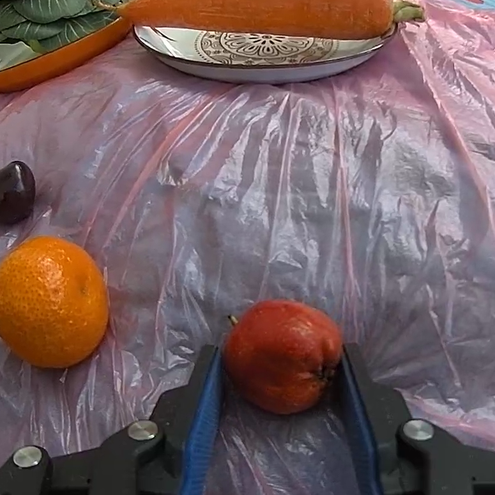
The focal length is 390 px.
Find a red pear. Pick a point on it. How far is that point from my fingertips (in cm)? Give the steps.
Where the fingertips would meet: pixel (282, 362), depth ≈ 12.9 cm
Red pear: pixel (285, 363), depth ≈ 10.1 cm
Forward = object depth - fingertip depth = 10.1 - 12.9 = -2.8 cm
Right of the fingertips ≈ 0.1 cm
Down from the fingertips ≈ -0.8 cm
Straight-line distance = √(forward² + right² + down²) = √((-2.8)² + 0.1² + (-0.8)²) = 2.9 cm
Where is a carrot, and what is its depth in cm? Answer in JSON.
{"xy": [259, 5], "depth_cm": 21.5}
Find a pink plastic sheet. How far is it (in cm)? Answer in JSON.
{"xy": [483, 184], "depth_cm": 14.9}
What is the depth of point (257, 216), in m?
0.15
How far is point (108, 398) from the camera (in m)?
0.11
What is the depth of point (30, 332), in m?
0.10
